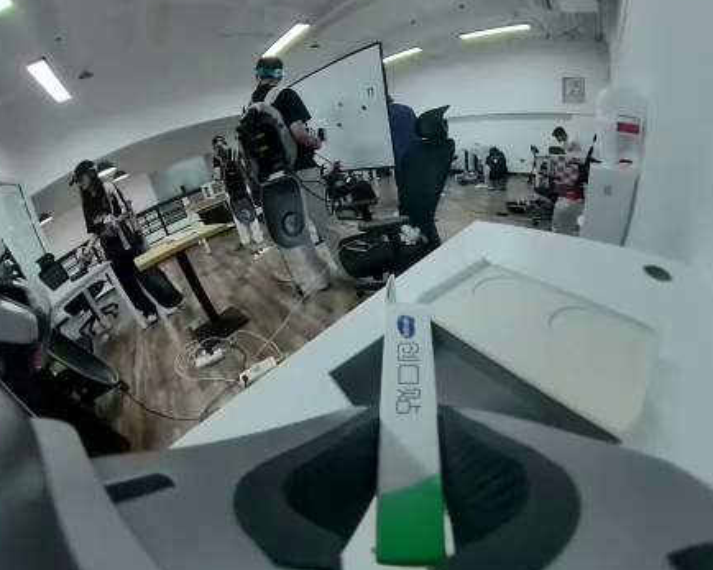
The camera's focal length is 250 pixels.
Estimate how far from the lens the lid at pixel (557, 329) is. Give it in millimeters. About 192 millimeters
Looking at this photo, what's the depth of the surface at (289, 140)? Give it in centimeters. About 127.1 centimeters
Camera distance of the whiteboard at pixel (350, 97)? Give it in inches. About 64.8 inches
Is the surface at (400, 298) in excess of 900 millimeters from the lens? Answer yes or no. No
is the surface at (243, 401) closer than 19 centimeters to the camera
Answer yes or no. No
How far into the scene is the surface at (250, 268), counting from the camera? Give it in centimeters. About 287.1 centimeters
